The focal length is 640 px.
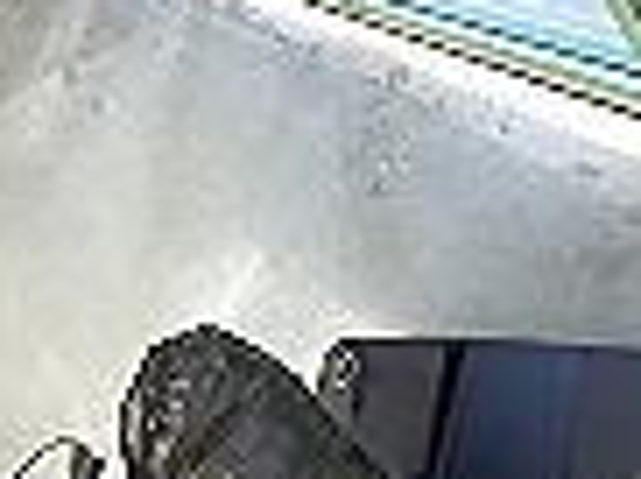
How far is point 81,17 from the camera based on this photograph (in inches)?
101.58

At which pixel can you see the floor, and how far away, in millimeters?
[123, 172], 2020 millimeters

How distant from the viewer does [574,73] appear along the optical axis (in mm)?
1049

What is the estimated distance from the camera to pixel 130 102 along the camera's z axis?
6.961 feet

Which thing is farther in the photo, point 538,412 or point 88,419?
point 88,419

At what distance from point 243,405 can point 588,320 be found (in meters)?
0.585

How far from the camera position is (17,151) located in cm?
261.7

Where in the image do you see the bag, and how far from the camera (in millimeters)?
(250, 440), 644 millimeters

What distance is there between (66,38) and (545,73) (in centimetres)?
213.0

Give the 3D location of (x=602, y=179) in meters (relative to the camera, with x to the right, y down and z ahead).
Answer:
(0.457, -0.098, 1.018)

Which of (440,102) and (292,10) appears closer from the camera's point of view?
(440,102)

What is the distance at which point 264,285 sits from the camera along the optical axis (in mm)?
1469

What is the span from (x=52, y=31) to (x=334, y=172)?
1.908 m

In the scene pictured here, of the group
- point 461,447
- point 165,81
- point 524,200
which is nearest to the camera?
point 461,447

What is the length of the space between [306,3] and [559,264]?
0.996 m

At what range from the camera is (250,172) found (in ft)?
5.303

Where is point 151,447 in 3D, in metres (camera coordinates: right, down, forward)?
(-0.170, 0.210, 0.644)

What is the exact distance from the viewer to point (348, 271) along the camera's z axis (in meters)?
1.311

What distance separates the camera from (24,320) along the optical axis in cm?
216.1
